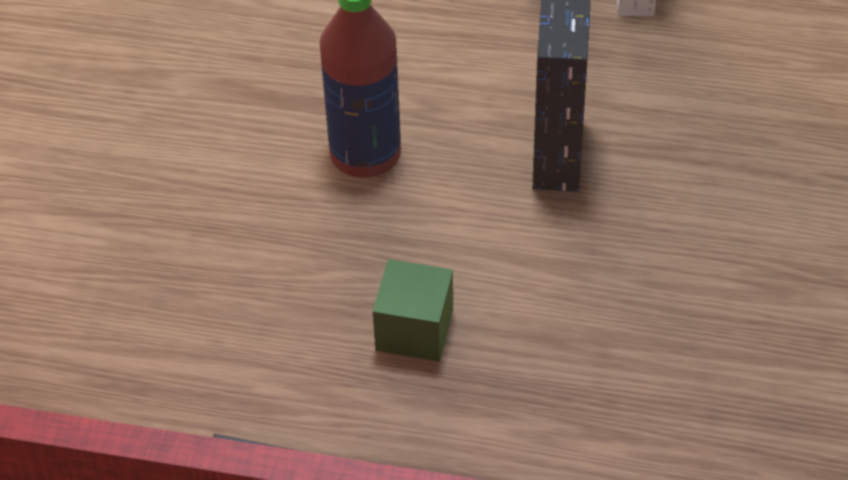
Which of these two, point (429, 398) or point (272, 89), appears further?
point (272, 89)

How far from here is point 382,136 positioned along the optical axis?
1.754 metres

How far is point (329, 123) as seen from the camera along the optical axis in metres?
1.759

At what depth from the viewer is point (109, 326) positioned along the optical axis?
5.539 feet

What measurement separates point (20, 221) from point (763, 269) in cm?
68.7

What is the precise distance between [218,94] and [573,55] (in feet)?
1.315

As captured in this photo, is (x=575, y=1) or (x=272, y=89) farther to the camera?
(x=272, y=89)

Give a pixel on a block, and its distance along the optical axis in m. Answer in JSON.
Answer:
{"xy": [413, 310], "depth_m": 1.620}

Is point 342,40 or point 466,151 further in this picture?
point 466,151

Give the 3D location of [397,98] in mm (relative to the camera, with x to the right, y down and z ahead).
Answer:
(-24, -130, 1744)

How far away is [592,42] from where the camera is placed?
6.225 ft

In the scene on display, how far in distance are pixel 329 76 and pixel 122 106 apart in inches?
10.32

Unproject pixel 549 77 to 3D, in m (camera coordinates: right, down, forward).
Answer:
(0.110, -0.142, 1.658)

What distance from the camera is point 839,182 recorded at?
1.776 meters

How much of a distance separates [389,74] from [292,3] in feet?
0.910

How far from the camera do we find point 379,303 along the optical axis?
1625 mm

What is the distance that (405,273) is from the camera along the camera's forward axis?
164.5 centimetres

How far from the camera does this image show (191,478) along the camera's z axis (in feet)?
3.296
